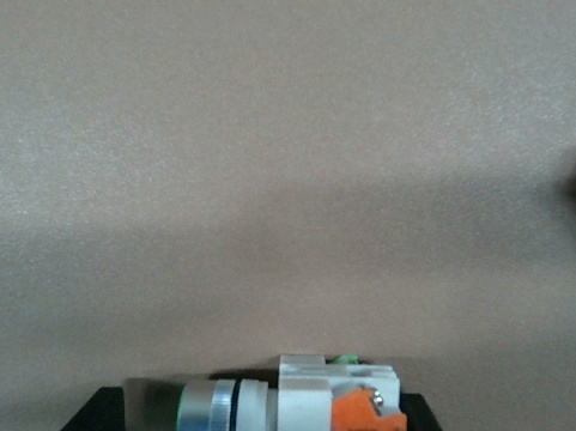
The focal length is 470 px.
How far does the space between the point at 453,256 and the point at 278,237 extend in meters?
0.054

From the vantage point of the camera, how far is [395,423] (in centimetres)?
11.3

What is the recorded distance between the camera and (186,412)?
119mm

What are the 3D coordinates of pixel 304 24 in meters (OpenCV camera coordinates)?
(0.005, -0.056, 0.140)

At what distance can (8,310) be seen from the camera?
0.144m

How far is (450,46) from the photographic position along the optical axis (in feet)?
0.457

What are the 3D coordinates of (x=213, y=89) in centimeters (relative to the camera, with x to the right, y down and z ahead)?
(-2.2, -3.8, 14.1)

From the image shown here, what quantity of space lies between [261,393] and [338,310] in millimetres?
35

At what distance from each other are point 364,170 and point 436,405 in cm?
7.7

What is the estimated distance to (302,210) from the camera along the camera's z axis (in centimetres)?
14.1

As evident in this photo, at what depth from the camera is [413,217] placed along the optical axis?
0.141 metres

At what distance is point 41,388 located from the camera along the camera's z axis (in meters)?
0.144

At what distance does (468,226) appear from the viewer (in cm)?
14.1

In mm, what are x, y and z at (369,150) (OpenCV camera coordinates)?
(24, -19, 141)

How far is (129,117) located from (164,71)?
17mm

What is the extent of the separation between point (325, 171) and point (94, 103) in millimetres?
73

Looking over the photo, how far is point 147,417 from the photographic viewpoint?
14.4 cm

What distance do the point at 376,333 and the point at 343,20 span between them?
0.094 m
